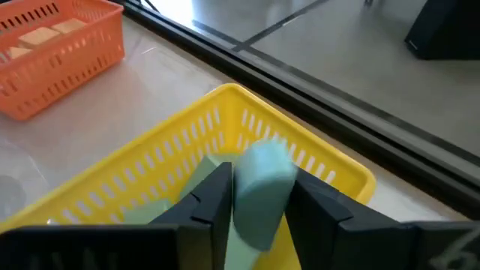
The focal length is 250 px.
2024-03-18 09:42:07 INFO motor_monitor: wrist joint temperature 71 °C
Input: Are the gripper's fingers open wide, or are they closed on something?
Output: The gripper looks closed around a pale green object.
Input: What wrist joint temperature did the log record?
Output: The log recorded a wrist joint temperature of 71 °C.
Input: How much farther forward along the gripper's axis is the yellow bin located at x=330, y=169 than the fingertips?
Output: about 3.0 centimetres
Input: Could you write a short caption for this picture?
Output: A black robot gripper handles a pale teal item over a yellow plastic basket, with an orange basket nearby.
Input: what's the side-to-side gap from the fingers to the yellow bin located at x=330, y=169
Output: right: 4.3 centimetres
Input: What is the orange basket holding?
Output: There are some pale orange, blocky pieces in the orange basket.
